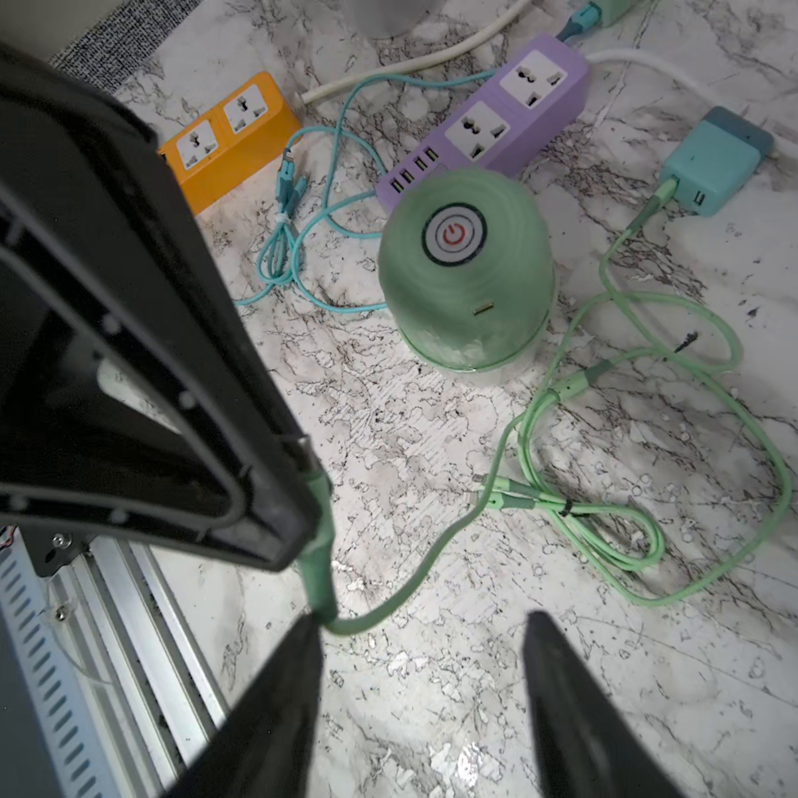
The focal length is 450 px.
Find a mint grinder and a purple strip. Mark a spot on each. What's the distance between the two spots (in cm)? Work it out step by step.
Mint grinder: at (467, 268), depth: about 19.4 cm
Purple strip: at (521, 105), depth: about 30.4 cm
Difference across the image: about 13.9 cm
Depth difference = 30.4 - 19.4 = 11.0 cm
Total distance = sqrt(difference across the image^2 + depth difference^2) = sqrt(13.9^2 + 11.0^2) = 17.7 cm
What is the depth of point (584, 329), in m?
0.289
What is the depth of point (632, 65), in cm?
32.4
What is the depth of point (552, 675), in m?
0.076
